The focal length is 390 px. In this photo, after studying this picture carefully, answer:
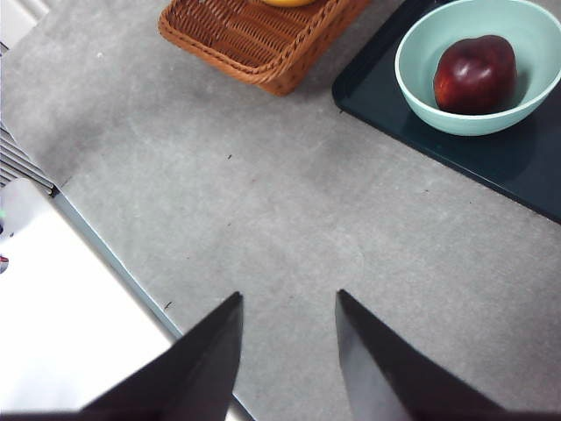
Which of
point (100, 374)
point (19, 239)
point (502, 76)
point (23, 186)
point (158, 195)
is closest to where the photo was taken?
point (502, 76)

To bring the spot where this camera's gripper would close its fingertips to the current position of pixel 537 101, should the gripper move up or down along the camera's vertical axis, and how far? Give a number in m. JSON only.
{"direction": "up", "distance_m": 0.103}

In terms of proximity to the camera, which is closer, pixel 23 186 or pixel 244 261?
pixel 244 261

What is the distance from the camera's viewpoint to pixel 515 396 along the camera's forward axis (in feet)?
0.837

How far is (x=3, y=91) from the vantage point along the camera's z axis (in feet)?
1.927

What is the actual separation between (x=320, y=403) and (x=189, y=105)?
338 mm

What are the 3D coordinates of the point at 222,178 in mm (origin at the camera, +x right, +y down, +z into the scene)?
(-66, -31, 399)

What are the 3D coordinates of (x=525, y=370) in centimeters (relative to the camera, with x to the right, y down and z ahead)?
(15.6, 10.6, 25.9)

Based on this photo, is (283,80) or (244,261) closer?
(244,261)

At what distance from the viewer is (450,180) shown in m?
0.327

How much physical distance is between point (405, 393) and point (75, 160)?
497 millimetres

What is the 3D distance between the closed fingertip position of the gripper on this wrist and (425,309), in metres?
0.202

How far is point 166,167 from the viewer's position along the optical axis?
1.404 ft

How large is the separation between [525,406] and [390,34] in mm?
345

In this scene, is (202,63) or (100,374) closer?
(100,374)

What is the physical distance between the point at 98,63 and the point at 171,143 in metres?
0.206

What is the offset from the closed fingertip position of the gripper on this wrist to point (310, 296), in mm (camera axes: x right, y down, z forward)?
(18, 42, 198)

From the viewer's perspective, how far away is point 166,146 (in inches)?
17.35

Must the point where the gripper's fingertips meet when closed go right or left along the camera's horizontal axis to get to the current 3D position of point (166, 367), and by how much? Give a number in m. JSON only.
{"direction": "left", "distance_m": 0.025}

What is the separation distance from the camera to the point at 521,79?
0.325 metres

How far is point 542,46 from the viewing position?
30.5 cm

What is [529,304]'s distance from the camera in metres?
0.273

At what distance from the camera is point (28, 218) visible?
0.459 meters

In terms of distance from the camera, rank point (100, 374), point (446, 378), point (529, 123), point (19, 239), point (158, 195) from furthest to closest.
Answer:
point (19, 239)
point (158, 195)
point (100, 374)
point (529, 123)
point (446, 378)

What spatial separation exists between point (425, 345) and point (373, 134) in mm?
187

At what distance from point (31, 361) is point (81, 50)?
0.422 m

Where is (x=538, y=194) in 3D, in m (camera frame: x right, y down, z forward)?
(0.189, -0.011, 0.299)
